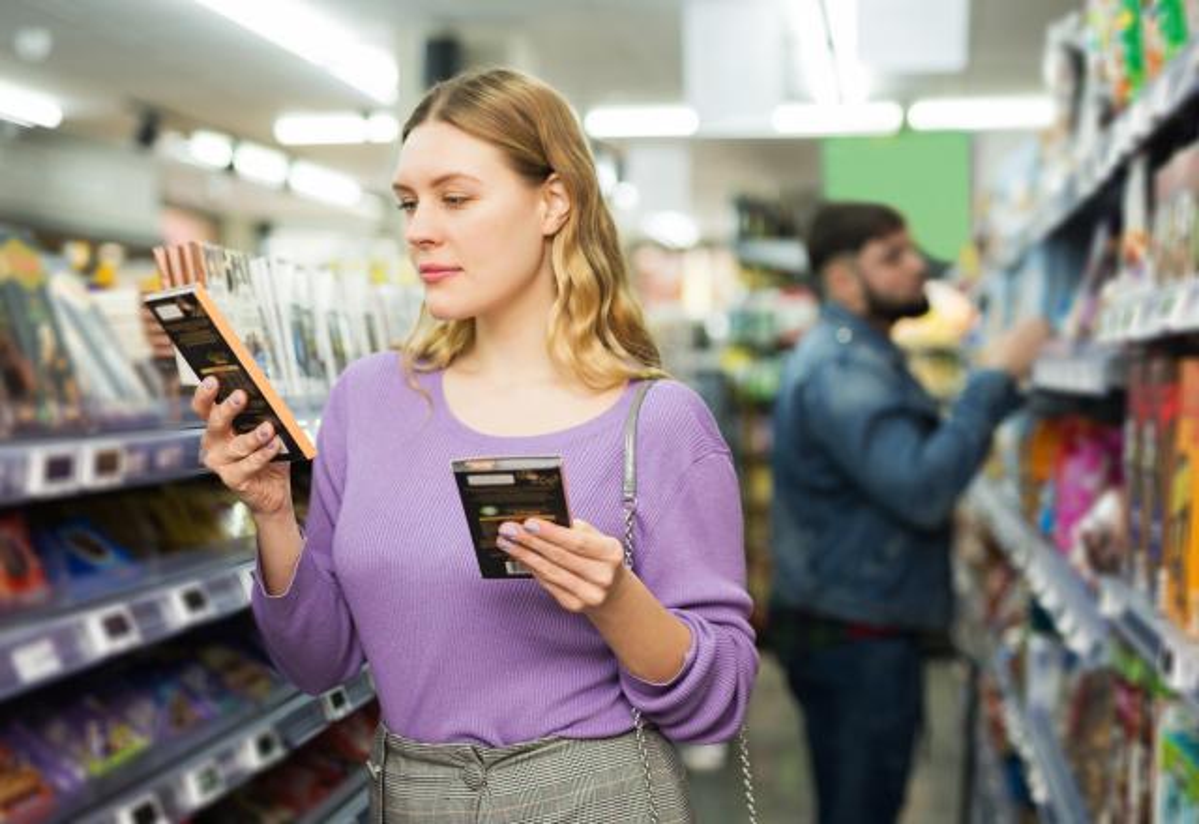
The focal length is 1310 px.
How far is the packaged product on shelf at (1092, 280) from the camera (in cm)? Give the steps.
Opposite edges: (1111, 223), (1070, 341)
Physical size ≈ 28.1 cm
Size in the image = √((1111 - 1070)² + (341 - 223)²) = 125 px
Distance = focal length × physical size / size in the image = 1310 × 28.1 / 125 = 294.5 cm
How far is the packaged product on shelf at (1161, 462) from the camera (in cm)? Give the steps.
Opposite edges: (1164, 355), (1152, 596)
Physical size ≈ 36.5 cm
Size in the image = √((1164 - 1152)² + (596 - 355)²) = 241 px
Distance = focal length × physical size / size in the image = 1310 × 36.5 / 241 = 198.4 cm
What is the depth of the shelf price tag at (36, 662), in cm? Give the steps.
Opposite edges: (13, 668), (59, 651)
Physical size ≈ 5.8 cm
Size in the image = √((59 - 13)² + (668 - 651)²) = 49 px
Distance = focal length × physical size / size in the image = 1310 × 5.8 / 49 = 155.1 cm
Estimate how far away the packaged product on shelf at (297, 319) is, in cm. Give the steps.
Opposite edges: (286, 261), (310, 395)
Physical size ≈ 17.3 cm
Size in the image = √((310 - 286)² + (395 - 261)²) = 136 px
Distance = focal length × physical size / size in the image = 1310 × 17.3 / 136 = 166.6 cm
